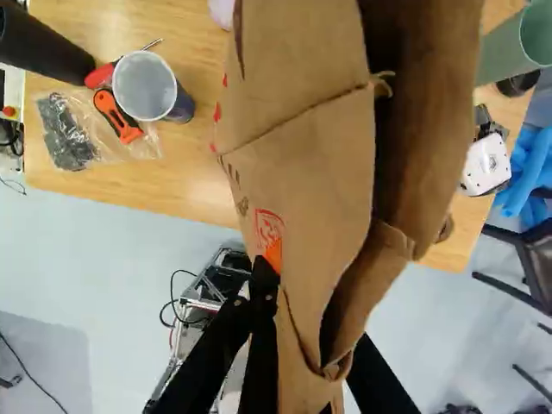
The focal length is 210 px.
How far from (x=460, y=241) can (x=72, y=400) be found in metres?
2.658

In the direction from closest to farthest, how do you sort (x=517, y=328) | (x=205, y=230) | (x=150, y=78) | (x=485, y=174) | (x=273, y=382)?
(x=273, y=382)
(x=150, y=78)
(x=485, y=174)
(x=205, y=230)
(x=517, y=328)

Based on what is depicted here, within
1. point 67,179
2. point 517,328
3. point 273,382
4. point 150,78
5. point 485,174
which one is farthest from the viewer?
point 517,328

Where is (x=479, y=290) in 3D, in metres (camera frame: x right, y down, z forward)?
(1.310, 0.501, 1.352)

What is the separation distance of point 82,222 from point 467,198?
178.7cm

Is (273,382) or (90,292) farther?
(90,292)

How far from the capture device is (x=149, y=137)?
1.441 ft

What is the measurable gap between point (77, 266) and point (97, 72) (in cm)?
141.7

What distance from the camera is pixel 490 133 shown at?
402 millimetres

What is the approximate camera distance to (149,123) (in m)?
0.431

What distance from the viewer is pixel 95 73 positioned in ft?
1.272

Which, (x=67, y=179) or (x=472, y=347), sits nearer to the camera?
(x=67, y=179)

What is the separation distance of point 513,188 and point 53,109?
1635 millimetres

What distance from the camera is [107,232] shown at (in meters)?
1.229

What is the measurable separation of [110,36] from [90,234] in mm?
1256

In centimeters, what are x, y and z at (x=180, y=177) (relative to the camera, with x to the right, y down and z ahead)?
(-23.2, -8.5, 46.6)

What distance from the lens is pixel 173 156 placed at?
0.455 m

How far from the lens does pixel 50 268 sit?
1277 mm

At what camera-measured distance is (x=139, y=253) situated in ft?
4.131

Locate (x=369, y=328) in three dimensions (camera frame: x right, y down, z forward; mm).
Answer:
(584, 768, 1398)

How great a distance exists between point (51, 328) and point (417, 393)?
8.791 ft

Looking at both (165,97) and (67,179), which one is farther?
(67,179)

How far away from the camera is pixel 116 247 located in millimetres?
1250
